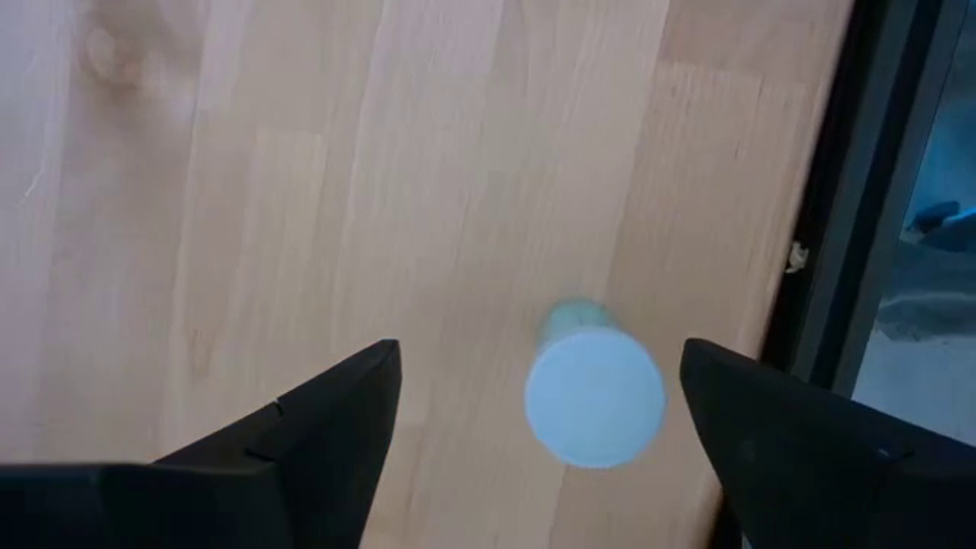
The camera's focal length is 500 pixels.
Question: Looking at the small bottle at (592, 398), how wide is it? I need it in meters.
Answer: 0.026

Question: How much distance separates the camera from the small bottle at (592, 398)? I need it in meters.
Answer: 0.093

